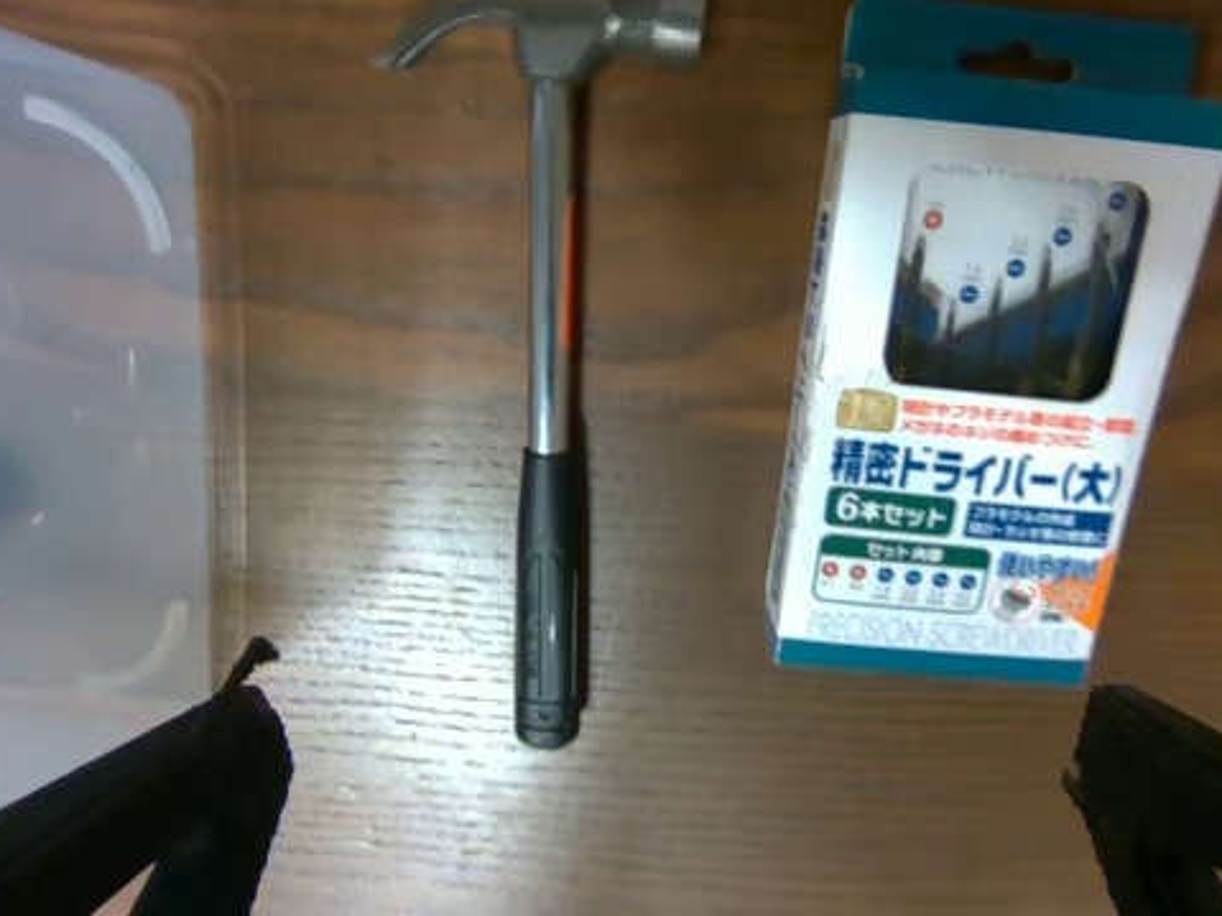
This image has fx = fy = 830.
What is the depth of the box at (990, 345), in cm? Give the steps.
Real size: about 7.7 cm
Edge pixels: (803, 319), (1165, 370)
Apparent size = sqrt((1165 - 803)^2 + (370 - 319)^2) = 366 px
Depth = focal length * real size / apparent size = 830 * 7.7 / 366 = 17.5 cm
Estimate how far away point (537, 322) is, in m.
0.19
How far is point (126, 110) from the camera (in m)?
0.18
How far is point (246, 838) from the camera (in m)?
0.09
